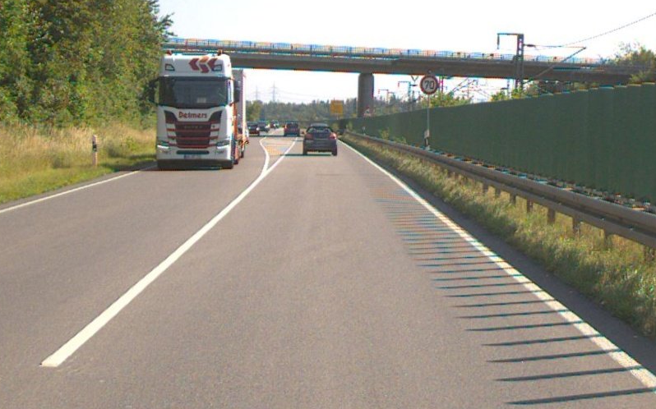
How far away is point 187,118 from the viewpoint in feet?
144

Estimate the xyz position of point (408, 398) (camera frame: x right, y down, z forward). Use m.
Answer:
(0.46, 1.04, 7.51)

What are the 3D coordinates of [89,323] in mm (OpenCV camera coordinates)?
(-1798, 854, 10149)

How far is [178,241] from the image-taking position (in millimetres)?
17296

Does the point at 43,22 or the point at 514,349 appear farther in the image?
the point at 43,22

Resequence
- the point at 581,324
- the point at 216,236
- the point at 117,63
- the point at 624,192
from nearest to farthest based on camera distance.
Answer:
the point at 581,324 → the point at 624,192 → the point at 216,236 → the point at 117,63

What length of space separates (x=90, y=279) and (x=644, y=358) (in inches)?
242

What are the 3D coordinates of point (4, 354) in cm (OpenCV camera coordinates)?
(-214, 94, 894)

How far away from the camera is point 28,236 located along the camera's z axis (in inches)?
707

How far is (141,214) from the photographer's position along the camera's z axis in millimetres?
22280

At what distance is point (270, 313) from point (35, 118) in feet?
127

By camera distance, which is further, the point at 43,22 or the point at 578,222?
the point at 43,22

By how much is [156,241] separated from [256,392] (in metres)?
9.67

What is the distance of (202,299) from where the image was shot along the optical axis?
38.2 feet

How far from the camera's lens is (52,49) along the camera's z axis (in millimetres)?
47449

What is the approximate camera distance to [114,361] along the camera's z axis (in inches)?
337

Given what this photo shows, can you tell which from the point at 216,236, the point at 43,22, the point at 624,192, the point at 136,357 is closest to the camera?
the point at 136,357

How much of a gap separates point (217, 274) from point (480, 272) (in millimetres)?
2740

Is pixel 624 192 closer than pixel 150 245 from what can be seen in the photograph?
Yes

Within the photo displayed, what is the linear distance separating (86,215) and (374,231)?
554 centimetres

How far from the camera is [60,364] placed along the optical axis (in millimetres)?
8532

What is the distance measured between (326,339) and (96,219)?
40.2 feet

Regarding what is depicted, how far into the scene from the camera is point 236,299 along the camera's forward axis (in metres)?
11.6
